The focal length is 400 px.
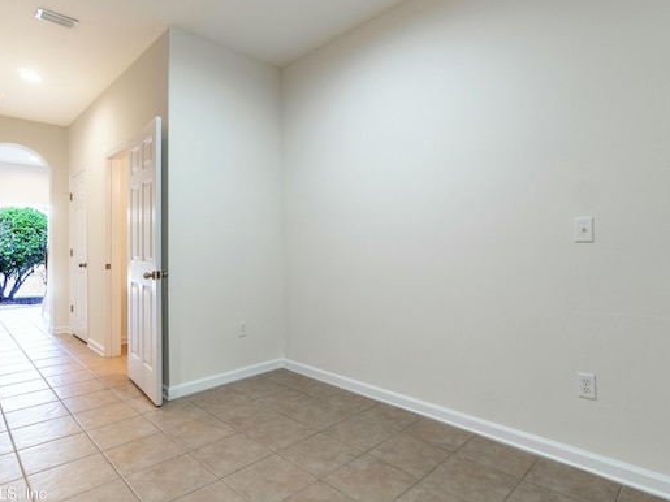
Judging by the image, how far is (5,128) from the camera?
494 centimetres

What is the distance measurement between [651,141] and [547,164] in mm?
440

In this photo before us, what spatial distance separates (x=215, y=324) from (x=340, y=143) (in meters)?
1.85

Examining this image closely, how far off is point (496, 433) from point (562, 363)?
60 cm

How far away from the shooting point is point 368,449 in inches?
90.9

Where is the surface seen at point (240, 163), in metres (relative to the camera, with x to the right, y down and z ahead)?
(-0.85, -0.79, 3.49)

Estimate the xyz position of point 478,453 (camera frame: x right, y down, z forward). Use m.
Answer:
(0.80, 1.13, 2.28)

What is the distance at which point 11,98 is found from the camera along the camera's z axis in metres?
4.35

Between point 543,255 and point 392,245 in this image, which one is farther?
point 392,245

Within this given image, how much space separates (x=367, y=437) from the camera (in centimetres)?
245

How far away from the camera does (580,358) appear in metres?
2.12

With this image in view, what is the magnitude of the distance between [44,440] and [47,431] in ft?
0.43

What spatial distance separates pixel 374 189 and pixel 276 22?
1.53 metres

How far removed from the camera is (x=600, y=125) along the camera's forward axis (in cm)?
203

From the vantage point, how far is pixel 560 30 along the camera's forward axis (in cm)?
215

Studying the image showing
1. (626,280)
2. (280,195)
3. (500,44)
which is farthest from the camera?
(280,195)

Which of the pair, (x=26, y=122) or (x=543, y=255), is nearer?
(x=543, y=255)

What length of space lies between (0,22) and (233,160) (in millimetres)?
1999

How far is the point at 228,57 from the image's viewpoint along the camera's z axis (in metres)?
3.42

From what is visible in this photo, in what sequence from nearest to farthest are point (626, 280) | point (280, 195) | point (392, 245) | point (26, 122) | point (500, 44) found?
point (626, 280), point (500, 44), point (392, 245), point (280, 195), point (26, 122)

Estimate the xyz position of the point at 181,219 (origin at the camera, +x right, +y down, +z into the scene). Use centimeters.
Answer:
(-122, -26, 310)

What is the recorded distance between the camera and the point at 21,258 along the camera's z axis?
835cm

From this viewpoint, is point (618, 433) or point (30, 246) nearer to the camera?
point (618, 433)
